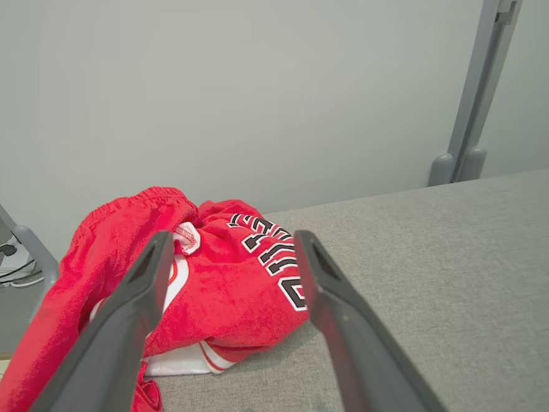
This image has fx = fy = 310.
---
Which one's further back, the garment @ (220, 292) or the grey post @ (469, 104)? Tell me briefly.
It's the grey post.
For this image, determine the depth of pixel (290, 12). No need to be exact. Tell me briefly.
The camera is 18 inches from pixel (290, 12).
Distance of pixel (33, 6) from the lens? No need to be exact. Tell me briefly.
That's 15 inches.
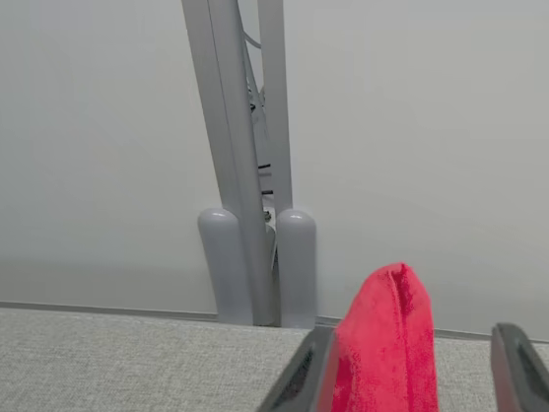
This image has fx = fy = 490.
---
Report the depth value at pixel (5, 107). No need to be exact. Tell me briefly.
18 inches, roughly.
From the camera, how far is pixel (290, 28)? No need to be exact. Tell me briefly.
The depth is 15 inches.
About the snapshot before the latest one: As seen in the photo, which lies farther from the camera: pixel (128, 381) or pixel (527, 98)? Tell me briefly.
Pixel (527, 98) is further.
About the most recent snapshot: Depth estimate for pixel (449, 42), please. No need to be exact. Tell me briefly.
Depth: 14 inches.
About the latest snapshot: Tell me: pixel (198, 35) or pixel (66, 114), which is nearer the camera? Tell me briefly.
I'd say pixel (198, 35).
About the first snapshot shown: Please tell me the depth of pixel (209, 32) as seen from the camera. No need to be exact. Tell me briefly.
That's 18 inches.
